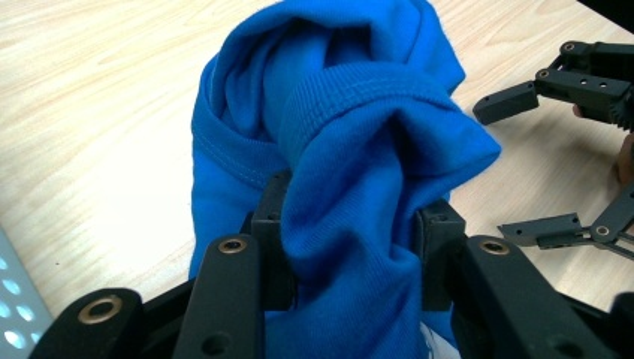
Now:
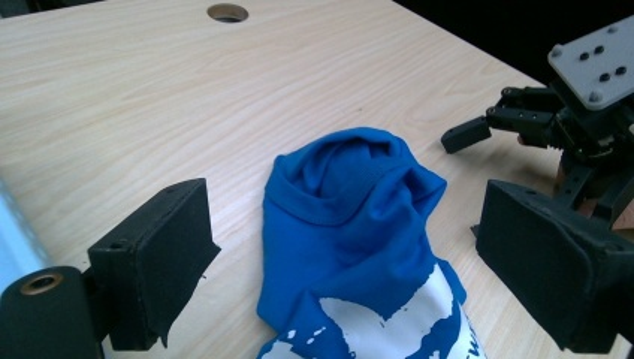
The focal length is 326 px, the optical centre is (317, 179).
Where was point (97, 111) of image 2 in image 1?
[71, 79]
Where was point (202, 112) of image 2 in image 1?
[189, 78]
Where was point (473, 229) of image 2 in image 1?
[500, 229]
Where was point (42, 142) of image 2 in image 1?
[10, 120]
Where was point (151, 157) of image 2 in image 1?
[130, 136]
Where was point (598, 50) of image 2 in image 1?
moved
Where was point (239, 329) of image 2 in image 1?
hidden
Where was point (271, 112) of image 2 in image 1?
hidden
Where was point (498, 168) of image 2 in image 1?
[543, 143]
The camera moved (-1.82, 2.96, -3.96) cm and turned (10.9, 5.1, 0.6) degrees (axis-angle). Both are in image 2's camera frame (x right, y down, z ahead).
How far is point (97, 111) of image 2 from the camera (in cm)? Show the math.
In image 1: (71, 79)
Lens distortion: small
With the camera's turn undone = (71, 79) rotated by (-10.9, -5.1, -0.6) degrees = (33, 142)
Parallax in x = 33 - 97 = -64 px
Pixels from centre = 33 - 317 = -284 px
Depth = (focal length × move right - pixels from centre × move ahead) / parallax = (326 × (-1.82) - (-284) × (-3.96)) / (-64) = (-593.32 - 1124.64) / (-64) = -1717.96 / (-64) = 26.8 cm
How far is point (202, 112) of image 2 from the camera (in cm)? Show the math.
In image 1: (189, 78)
Lens distortion: small
With the camera's turn undone = (189, 78) rotated by (-10.9, -5.1, -0.6) degrees = (159, 142)
Parallax in x = 159 - 202 = -43 px
Pixels from centre = 159 - 317 = -158 px
Depth = (focal length × move right - pixels from centre × move ahead) / parallax = (326 × (-1.82) - (-158) × (-3.96)) / (-43) = (-593.32 - 625.68) / (-43) = -1219 / (-43) = 28.3 cm
